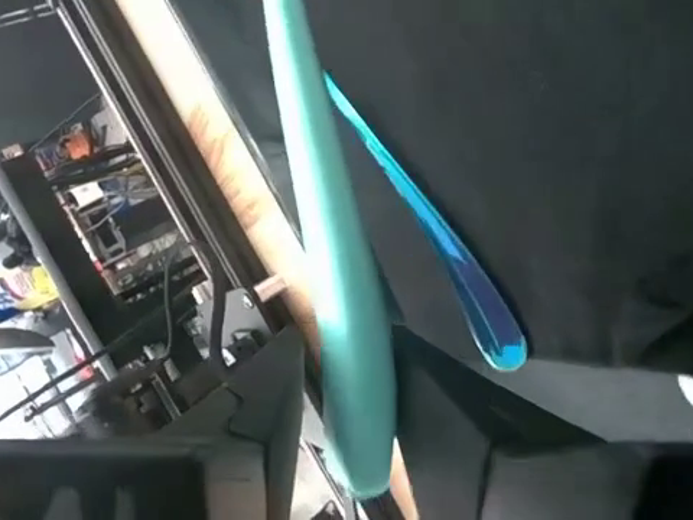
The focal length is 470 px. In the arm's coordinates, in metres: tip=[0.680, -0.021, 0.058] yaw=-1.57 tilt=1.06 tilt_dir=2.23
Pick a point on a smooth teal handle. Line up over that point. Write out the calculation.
Smooth teal handle: at (337, 309)
Spot straight below the gripper: (487, 249)
Gap right in the image ≈ 0.001 m
Gap up in the image ≈ 0.019 m (measured parallel to the ground, though from here the point appears below the landing spot)
Image right, in the arm's axes = (cos(yaw), sin(yaw)) = (cos(-1.57), sin(-1.57)) = (0.001, -1.000)
Image up, in the arm's axes = (-sin(yaw), cos(yaw)) = (1.000, 0.001)
Move = gap right × image right + gap up × image up = 0.001 × (0.001, -1.000) + 0.019 × (1.000, 0.001) = (0.019, -0.001) m
Target = tip + move = (0.680, -0.021) + (0.019, -0.001) = (0.699, -0.022) m
Distance to move = √(0.019² + (-0.001)²) = 0.019 m
Already lined up (within 0.02 m)? 0.019 < 0.02, so yes
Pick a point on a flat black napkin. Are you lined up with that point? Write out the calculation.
Flat black napkin: at (586, 161)
Spot straight below the gripper: (487, 249)
Gap right in the image ≈ 0.010 m
Gap up in the image ≈ 0.038 m
Image right, in the arm's axes = (cos(yaw), sin(yaw)) = (cos(-1.57), sin(-1.57)) = (0.001, -1.000)
Image up, in the arm's axes = (-sin(yaw), cos(yaw)) = (1.000, 0.001)
Move = gap right × image right + gap up × image up = 0.010 × (0.001, -1.000) + 0.038 × (1.000, 0.001) = (0.038, -0.010) m
Target = tip + move = (0.680, -0.021) + (0.038, -0.010) = (0.718, -0.031) m
Distance to move = √(0.038² + (-0.010)²) = 0.039 m
Lined up (within 0.02 m)? 0.039 ≥ 0.02, so no
